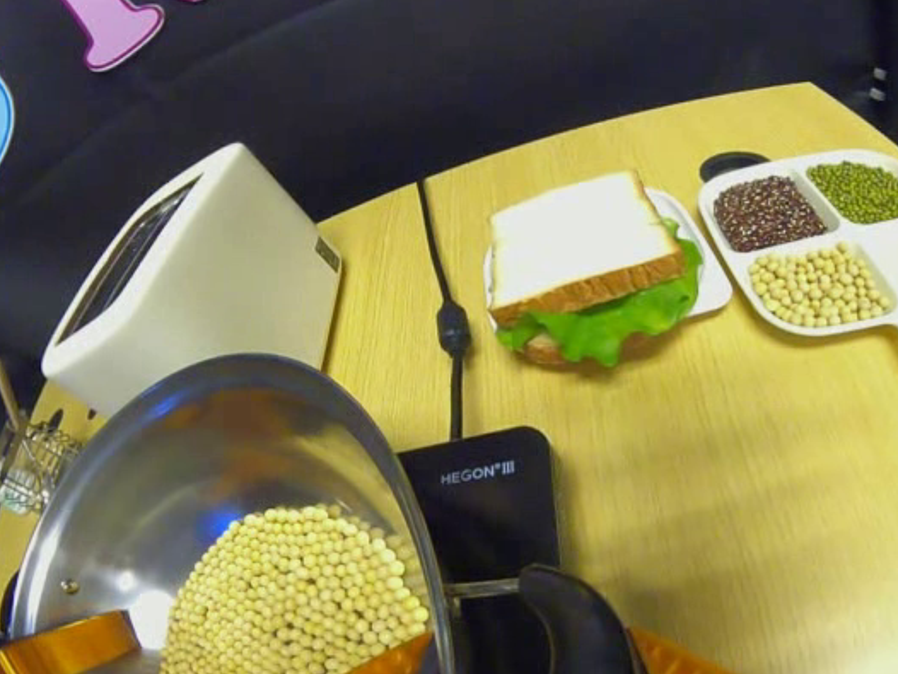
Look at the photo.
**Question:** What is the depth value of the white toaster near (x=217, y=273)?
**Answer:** 11 inches.

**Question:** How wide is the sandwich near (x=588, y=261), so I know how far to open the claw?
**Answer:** 4 inches.

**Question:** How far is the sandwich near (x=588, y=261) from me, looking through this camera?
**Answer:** 11 inches.

